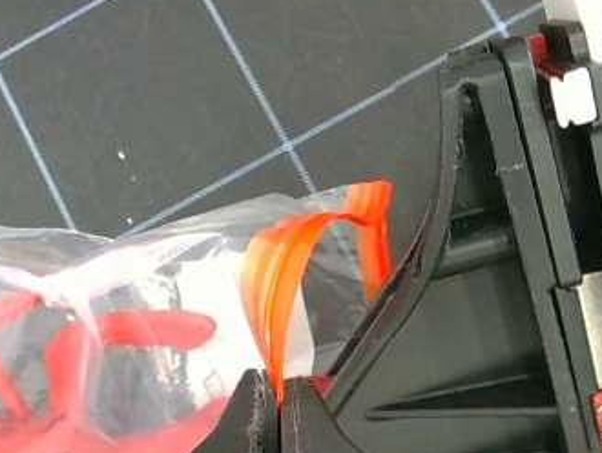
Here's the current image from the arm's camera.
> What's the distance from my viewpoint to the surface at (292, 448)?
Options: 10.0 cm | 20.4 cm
10.0 cm
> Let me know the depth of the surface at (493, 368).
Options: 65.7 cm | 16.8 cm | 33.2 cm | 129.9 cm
16.8 cm
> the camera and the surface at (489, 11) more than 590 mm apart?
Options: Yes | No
No
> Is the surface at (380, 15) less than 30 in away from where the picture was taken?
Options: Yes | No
Yes
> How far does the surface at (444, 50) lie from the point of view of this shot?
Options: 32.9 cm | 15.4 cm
32.9 cm
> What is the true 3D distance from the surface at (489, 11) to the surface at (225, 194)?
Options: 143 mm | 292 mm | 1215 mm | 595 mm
143 mm
